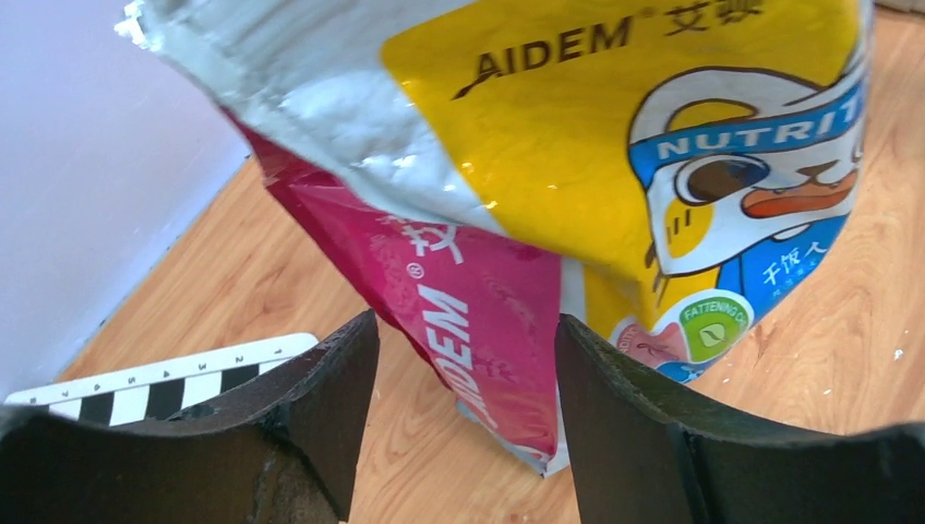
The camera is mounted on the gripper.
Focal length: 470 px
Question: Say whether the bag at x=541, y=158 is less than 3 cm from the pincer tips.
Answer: no

